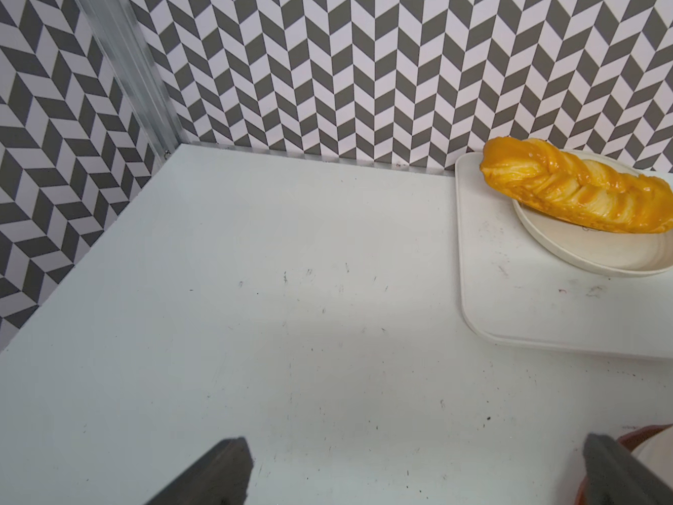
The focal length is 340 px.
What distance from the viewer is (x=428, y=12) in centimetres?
34.4

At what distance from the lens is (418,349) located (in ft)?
0.931

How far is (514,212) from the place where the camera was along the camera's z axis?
0.378 metres

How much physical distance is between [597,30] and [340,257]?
0.346 m

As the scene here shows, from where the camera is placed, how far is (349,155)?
0.481 metres

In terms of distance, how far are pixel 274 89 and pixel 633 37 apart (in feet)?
1.329

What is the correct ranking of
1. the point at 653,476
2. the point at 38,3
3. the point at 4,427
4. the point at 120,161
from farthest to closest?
1. the point at 120,161
2. the point at 38,3
3. the point at 4,427
4. the point at 653,476

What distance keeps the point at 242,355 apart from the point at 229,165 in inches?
9.74

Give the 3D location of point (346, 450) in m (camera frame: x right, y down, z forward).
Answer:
(0.009, 0.131, 0.246)

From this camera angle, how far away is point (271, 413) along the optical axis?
0.265 m

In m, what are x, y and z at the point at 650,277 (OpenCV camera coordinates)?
(0.330, 0.025, 0.317)

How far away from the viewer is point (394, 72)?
0.393 metres

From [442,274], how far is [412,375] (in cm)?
10.2

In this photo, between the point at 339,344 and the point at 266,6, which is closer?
the point at 339,344

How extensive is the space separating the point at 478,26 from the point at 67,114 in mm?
436

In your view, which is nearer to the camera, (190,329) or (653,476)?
(653,476)

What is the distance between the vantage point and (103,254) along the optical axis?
0.374 meters

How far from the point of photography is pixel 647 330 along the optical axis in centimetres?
27.9

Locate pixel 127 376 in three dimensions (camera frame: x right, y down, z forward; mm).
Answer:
(-160, 91, 293)

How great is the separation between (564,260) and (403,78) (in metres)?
0.263

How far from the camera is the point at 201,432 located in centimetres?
26.1

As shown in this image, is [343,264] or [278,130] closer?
[343,264]

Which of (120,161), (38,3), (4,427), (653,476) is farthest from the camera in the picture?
(120,161)
